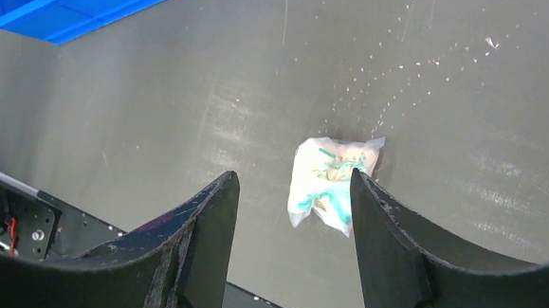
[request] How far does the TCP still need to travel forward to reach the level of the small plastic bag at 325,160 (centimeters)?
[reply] Roughly 12 cm.
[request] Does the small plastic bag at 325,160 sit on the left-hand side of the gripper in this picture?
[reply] No.
